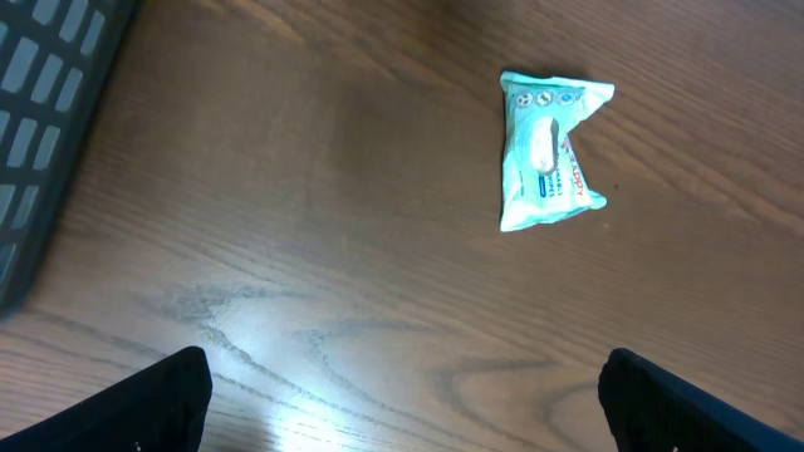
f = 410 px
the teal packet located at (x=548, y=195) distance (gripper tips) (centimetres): 27
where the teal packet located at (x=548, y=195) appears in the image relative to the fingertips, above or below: above
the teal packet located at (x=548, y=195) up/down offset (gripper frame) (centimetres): down 5
